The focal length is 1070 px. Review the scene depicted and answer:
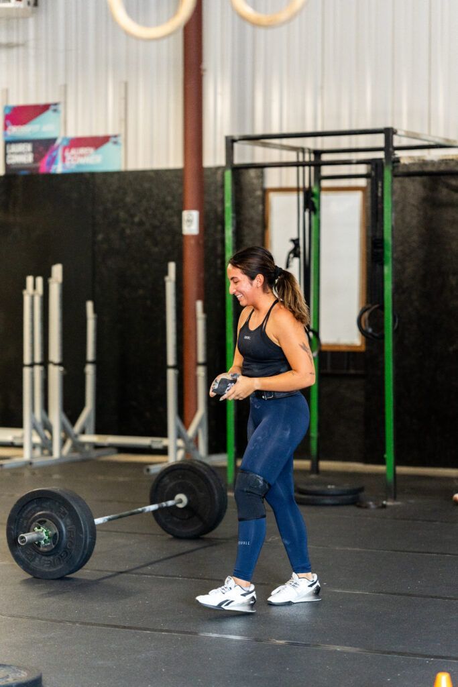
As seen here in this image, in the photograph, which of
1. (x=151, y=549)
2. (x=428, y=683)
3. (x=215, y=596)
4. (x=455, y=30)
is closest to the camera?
(x=428, y=683)

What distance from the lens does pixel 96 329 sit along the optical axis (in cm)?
843

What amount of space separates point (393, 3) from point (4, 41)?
3.19 m

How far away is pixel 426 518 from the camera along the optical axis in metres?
5.93

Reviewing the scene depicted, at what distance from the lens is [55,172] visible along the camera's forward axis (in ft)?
28.1

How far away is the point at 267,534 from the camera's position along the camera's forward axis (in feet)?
17.9

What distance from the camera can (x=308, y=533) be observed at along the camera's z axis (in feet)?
18.1

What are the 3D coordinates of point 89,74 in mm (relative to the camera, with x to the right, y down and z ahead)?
(-1103, -2130, 8461)

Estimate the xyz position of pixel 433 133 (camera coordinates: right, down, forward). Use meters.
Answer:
(1.44, -1.48, 7.51)

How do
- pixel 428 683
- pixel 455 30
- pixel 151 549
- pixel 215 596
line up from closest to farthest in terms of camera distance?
pixel 428 683 → pixel 215 596 → pixel 151 549 → pixel 455 30

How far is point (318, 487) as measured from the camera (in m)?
6.35

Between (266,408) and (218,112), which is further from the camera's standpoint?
(218,112)

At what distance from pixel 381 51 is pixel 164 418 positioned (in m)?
3.17

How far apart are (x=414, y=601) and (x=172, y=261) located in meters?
4.54

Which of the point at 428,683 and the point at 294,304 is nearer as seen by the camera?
the point at 428,683

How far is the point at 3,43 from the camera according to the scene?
341 inches

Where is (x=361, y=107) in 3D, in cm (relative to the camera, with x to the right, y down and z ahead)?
(96, -170, 770)

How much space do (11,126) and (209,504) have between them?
464 centimetres

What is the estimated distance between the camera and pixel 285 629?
3773mm

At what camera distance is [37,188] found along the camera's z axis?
8578 mm

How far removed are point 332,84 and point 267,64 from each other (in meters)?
0.54

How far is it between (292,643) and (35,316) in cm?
455

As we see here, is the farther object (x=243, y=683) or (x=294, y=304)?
(x=294, y=304)
